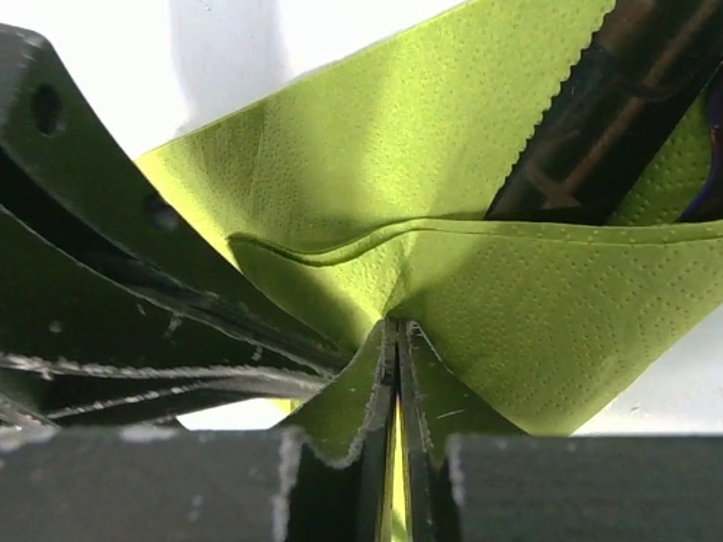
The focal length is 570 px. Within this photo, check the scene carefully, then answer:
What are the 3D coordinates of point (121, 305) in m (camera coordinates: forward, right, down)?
(0.118, -0.048, 0.007)

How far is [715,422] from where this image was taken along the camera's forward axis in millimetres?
108

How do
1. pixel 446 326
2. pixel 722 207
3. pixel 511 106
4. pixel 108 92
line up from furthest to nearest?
1. pixel 108 92
2. pixel 446 326
3. pixel 511 106
4. pixel 722 207

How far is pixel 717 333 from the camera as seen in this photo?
100mm

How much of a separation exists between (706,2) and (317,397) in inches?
3.33

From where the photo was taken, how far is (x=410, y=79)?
124mm

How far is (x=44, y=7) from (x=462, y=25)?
6.71 inches

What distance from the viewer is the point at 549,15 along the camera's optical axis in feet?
0.32

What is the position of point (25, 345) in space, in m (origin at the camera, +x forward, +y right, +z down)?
(0.099, -0.057, 0.012)

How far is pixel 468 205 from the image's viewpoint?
12.9cm

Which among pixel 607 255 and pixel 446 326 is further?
pixel 446 326

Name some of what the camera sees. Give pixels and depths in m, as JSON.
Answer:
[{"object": "paper napkin", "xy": [542, 308], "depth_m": 0.119}]

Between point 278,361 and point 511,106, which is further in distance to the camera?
point 278,361

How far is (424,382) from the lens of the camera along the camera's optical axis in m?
0.10

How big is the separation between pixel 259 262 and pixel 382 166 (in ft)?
0.21

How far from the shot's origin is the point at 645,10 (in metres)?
0.08

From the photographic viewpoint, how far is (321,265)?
0.553 feet

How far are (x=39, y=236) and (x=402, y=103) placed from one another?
0.08 meters
